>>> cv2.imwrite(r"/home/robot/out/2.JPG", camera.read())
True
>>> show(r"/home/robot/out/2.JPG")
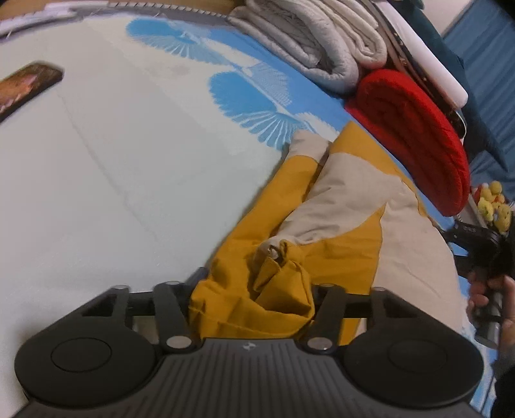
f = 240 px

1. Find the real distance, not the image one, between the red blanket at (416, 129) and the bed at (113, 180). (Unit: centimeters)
75.8 cm
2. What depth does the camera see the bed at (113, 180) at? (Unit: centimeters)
18.6 cm
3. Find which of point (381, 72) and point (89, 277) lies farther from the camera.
point (381, 72)
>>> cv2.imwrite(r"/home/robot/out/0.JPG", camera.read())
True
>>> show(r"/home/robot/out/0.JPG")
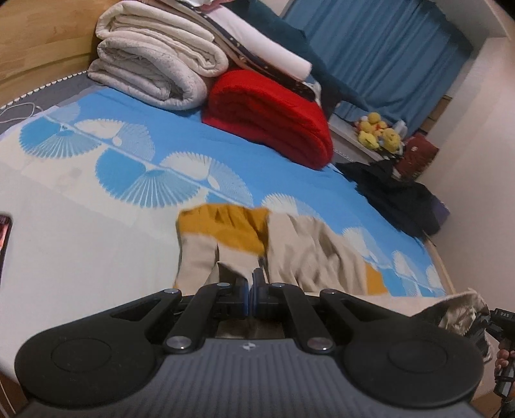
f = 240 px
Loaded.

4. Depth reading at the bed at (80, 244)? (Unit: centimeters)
34.7 cm
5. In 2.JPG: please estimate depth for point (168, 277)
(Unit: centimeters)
17.0 cm
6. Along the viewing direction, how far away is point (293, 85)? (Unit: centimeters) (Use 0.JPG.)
86.7 cm
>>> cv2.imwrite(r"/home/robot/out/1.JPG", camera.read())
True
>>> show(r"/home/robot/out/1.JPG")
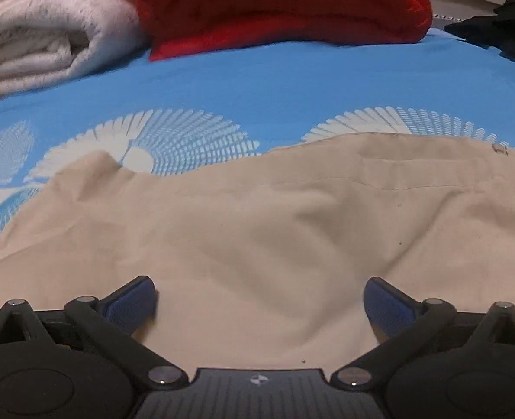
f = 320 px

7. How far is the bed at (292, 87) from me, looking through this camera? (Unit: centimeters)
37.1 cm
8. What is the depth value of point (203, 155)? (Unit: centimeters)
27.2 cm
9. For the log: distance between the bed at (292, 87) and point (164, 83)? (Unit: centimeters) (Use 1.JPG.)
18.1 cm
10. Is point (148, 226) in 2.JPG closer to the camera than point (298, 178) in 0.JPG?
yes
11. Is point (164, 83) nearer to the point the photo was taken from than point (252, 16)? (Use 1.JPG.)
yes
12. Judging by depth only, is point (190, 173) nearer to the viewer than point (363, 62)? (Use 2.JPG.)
yes
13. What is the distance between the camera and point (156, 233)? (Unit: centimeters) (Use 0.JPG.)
45.0 cm
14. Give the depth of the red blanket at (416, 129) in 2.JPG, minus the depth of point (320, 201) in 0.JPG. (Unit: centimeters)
-30.0 cm
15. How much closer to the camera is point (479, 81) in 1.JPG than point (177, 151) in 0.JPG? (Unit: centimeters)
28.7 cm
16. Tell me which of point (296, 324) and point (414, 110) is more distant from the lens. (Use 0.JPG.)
point (414, 110)
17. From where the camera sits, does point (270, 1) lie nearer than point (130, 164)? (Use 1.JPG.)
no
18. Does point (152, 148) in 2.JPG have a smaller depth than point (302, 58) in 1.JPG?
yes
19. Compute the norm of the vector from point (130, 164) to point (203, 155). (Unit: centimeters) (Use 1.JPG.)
6.7 cm
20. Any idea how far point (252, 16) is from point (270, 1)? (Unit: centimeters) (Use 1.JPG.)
4.3 cm
